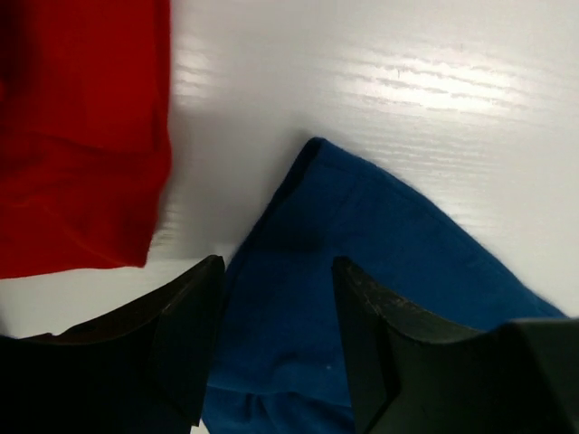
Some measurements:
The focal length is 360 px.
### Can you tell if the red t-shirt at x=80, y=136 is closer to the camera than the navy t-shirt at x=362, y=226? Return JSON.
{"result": true}

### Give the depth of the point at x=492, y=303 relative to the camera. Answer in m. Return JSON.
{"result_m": 0.184}

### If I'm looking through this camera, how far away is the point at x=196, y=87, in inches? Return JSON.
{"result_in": 4.9}

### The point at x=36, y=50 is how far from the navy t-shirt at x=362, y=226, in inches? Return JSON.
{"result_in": 5.0}

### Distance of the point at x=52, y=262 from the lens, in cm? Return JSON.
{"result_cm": 14.3}

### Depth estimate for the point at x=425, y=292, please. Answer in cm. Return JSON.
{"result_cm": 17.7}

